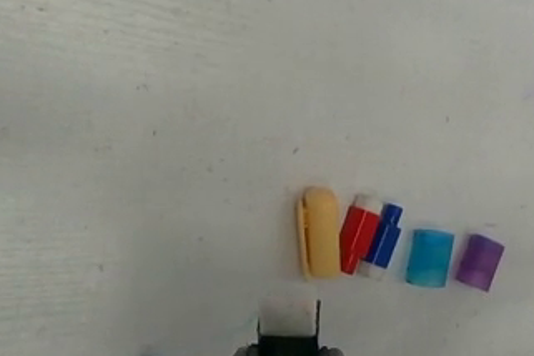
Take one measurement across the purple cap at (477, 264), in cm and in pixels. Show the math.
Real size ≈ 3.0 cm
Opposite edges: (471, 284), (488, 237)
Apparent size = √((488 - 471)² + (284 - 237)²) = 50 px
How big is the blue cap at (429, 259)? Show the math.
Real size ≈ 3.2 cm
Opposite edges: (425, 286), (435, 229)
Apparent size = √((435 - 425)² + (286 - 229)²) = 58 px
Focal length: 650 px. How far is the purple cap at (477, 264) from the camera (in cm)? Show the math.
Depth = focal length × real size / apparent size = 650 × 3.0 / 50 = 39.0 cm
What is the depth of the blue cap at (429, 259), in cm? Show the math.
Depth = focal length × real size / apparent size = 650 × 3.2 / 58 = 35.9 cm
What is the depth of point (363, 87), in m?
0.315
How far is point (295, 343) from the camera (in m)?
0.139
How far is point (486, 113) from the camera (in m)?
0.376
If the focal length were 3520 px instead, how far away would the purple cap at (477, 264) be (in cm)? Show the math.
Depth = focal length × real size / apparent size = 3520 × 3.0 / 50 = 211.2 cm
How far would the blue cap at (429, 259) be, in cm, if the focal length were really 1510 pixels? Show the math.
Depth = focal length × real size / apparent size = 1510 × 3.2 / 58 = 83.3 cm
